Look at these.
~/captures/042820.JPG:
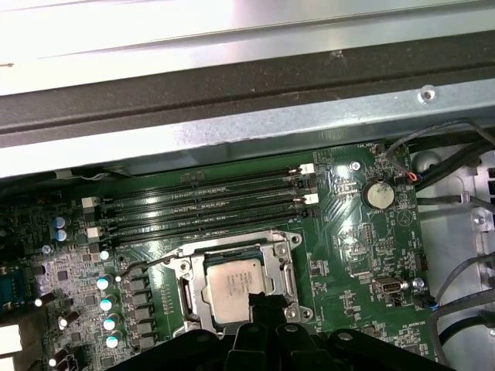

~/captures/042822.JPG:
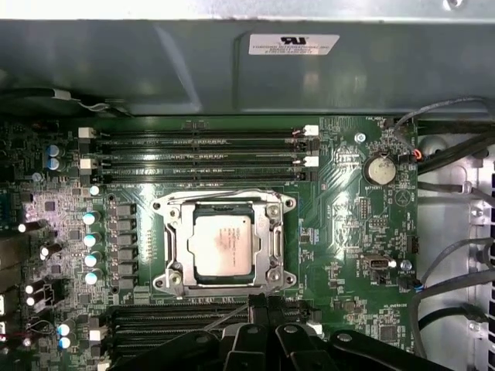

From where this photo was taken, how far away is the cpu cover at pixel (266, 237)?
214 millimeters
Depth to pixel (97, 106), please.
193 millimeters
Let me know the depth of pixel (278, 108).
208 millimeters
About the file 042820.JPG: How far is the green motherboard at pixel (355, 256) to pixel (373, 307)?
41 millimeters
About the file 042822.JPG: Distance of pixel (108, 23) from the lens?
70 millimeters
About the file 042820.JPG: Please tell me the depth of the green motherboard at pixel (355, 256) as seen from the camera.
227 millimeters
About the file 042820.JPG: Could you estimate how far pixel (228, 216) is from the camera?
221 millimeters
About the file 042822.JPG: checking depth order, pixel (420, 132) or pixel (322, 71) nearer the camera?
pixel (322, 71)
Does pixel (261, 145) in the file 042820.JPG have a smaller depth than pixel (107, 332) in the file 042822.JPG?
yes
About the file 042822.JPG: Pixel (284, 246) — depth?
221 millimeters
